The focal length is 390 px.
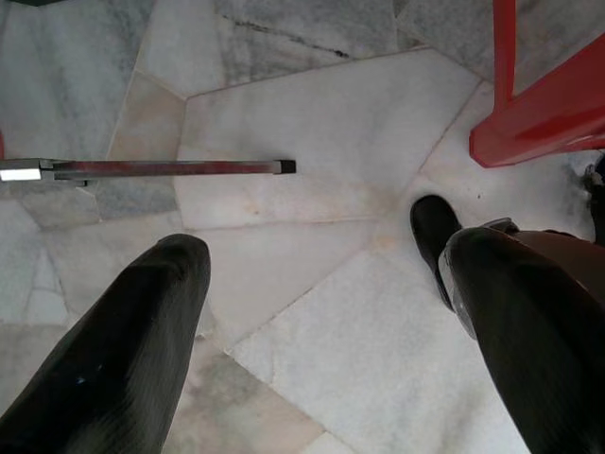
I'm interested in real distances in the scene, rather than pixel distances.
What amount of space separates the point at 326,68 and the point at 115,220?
0.47 metres

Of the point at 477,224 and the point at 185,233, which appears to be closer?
the point at 477,224

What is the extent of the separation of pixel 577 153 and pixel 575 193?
57 mm

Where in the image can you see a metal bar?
(165,169)

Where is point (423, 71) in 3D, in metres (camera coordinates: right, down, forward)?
(0.179, -0.235, 0.580)

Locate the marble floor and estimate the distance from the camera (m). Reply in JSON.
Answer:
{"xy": [313, 123], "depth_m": 0.623}

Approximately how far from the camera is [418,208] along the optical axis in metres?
0.60

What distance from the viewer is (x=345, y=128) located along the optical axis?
2.014 ft

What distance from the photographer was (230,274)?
682 millimetres

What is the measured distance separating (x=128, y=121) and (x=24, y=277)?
0.40m

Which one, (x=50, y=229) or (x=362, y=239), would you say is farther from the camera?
(x=50, y=229)

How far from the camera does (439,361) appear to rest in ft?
2.05

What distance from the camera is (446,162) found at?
0.59 m

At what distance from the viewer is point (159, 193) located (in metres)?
0.69

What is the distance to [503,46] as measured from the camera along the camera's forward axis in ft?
1.53

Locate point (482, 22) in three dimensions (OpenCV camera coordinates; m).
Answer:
(0.258, -0.298, 0.558)

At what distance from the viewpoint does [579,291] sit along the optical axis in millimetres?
67

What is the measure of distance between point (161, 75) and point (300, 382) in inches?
23.17

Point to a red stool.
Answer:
(544, 113)
